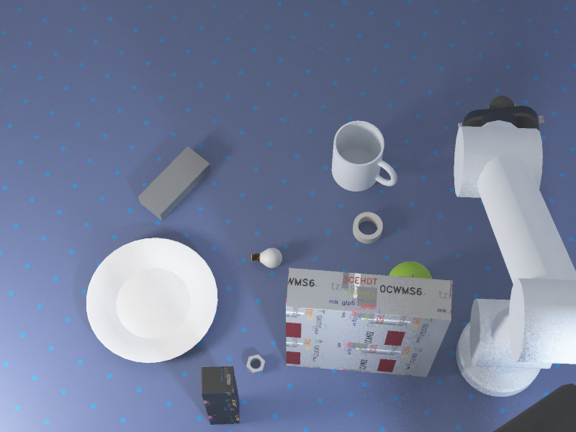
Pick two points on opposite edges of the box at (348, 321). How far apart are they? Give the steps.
Actual size: about 21.2 cm
Edges: (286, 316), (446, 329)
Size in the image = sqrt((446 - 286)^2 + (329 - 316)^2) = 161 px
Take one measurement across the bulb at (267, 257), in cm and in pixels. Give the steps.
Actual size: about 4.8 cm
Edges: (251, 257), (281, 257)
Size in the image = 281 - 251 = 30 px
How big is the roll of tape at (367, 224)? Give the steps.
Actual size: about 5.1 cm
Edges: (364, 243), (370, 212)
Size in the image = sqrt((370 - 364)^2 + (243 - 212)^2) = 32 px
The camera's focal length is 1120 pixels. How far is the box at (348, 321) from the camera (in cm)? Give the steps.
Depth = focal length * actual size / size in the image = 1120 * 21.2 / 161 = 147.5 cm
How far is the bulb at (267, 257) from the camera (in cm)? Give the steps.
Depth = focal length * actual size / size in the image = 1120 * 4.8 / 30 = 179.2 cm
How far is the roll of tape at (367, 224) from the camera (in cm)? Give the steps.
Depth = focal length * actual size / size in the image = 1120 * 5.1 / 32 = 178.5 cm
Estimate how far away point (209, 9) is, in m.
1.97
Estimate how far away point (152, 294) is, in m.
1.76
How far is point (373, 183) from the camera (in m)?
1.83
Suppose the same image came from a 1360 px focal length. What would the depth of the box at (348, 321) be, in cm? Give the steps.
Depth = focal length * actual size / size in the image = 1360 * 21.2 / 161 = 179.1 cm
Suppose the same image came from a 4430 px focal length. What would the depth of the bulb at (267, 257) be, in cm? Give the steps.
Depth = focal length * actual size / size in the image = 4430 * 4.8 / 30 = 708.8 cm
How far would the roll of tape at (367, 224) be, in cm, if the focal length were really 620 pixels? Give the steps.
Depth = focal length * actual size / size in the image = 620 * 5.1 / 32 = 98.8 cm
